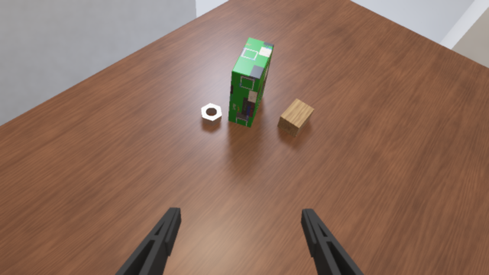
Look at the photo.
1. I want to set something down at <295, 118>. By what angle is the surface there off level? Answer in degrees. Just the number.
0
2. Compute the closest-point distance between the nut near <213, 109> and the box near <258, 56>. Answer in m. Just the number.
0.009
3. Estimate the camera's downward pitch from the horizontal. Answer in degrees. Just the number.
56
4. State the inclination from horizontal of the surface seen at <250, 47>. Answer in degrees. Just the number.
0
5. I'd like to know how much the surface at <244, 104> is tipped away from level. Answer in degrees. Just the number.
90
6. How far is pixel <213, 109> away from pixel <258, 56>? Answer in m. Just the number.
0.101
